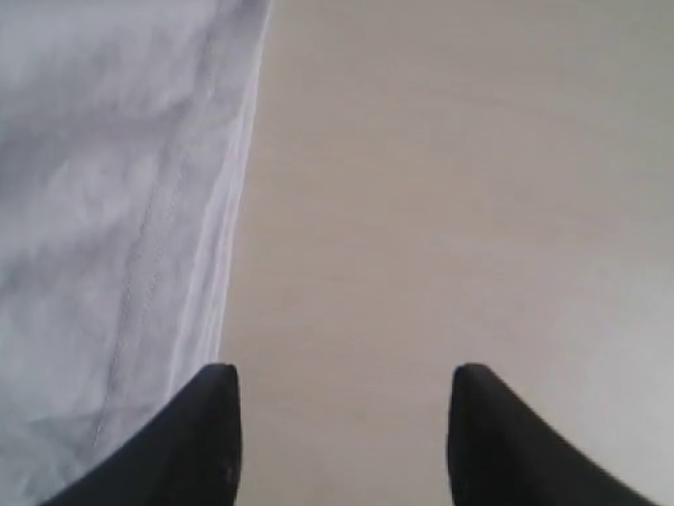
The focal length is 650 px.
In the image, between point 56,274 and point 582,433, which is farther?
point 582,433

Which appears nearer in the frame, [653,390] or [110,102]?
[110,102]

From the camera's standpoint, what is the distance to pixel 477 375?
110mm

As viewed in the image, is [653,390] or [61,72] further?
[653,390]

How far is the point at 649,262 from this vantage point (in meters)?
0.31

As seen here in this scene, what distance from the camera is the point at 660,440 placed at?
30.5 centimetres

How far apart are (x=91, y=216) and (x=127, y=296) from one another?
32 mm

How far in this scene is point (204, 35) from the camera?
258mm

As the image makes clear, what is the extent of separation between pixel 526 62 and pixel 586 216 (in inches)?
3.02

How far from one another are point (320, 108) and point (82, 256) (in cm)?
11.0

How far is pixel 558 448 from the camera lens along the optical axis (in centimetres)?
8.8

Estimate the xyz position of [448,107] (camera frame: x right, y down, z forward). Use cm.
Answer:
(5.0, -6.5, 28.7)

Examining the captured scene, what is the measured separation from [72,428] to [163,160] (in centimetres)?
10.1

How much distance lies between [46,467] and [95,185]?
0.10 meters

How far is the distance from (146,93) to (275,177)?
0.06 metres

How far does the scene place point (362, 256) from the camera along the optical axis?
0.27 metres

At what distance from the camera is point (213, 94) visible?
0.26 m

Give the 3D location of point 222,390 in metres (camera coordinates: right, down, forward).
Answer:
(-0.018, 0.022, 0.104)

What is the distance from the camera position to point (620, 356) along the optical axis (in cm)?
30.3

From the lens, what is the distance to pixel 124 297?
24.1cm

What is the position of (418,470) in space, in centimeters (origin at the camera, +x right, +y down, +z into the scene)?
(3.3, 8.9, 27.1)
